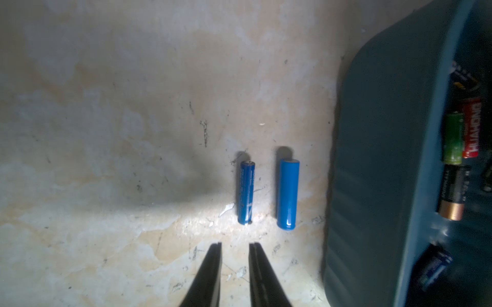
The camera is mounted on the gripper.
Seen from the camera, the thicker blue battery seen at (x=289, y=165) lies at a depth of 0.12 metres.
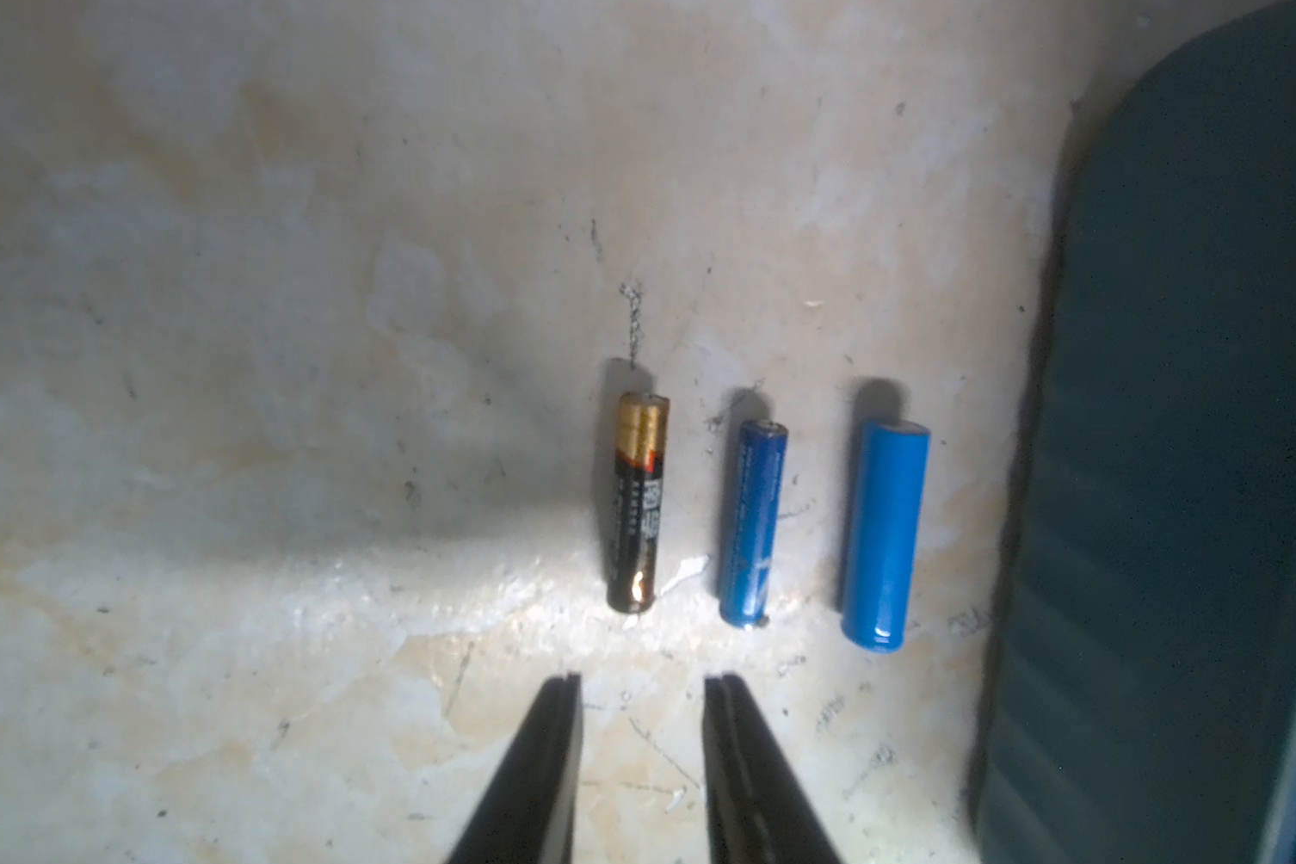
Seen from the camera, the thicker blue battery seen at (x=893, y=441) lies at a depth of 0.12 metres.
